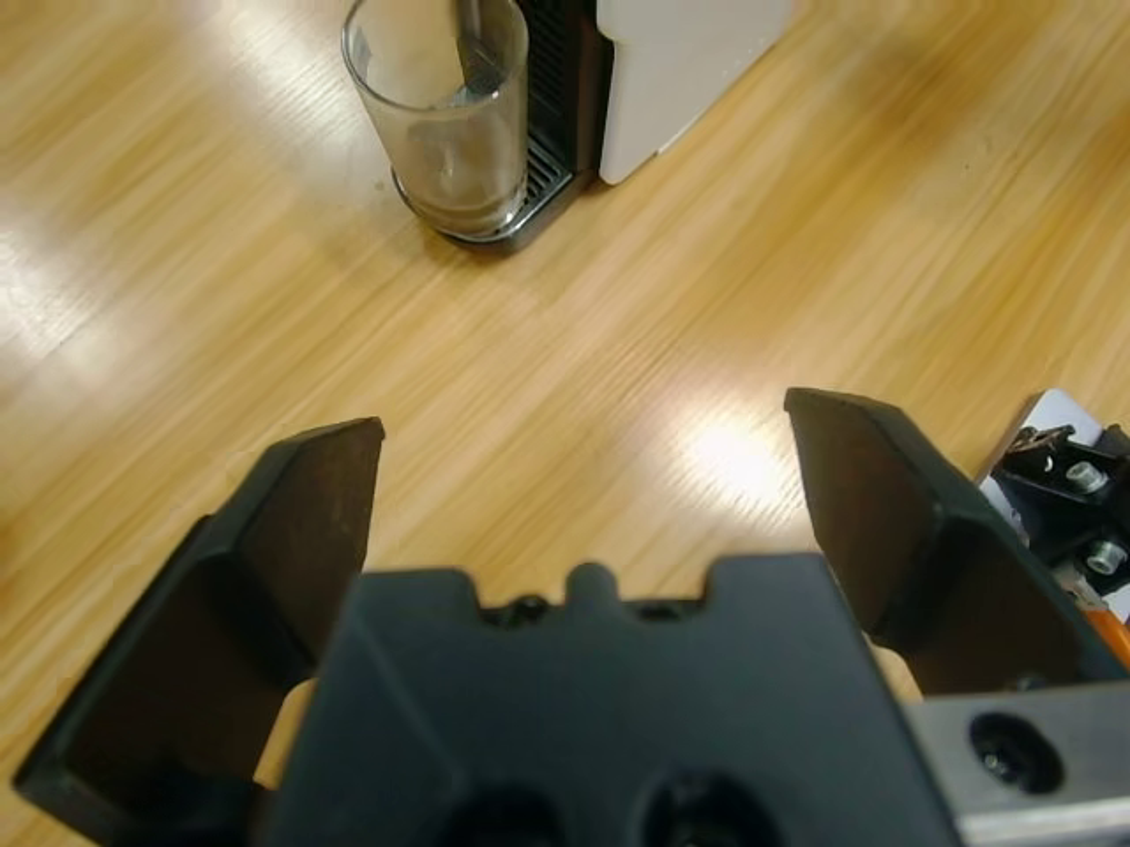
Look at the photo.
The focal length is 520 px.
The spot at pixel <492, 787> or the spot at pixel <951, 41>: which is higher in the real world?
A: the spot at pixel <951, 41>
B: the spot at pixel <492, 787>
B

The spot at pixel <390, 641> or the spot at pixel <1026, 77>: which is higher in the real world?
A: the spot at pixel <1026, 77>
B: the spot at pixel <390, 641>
B

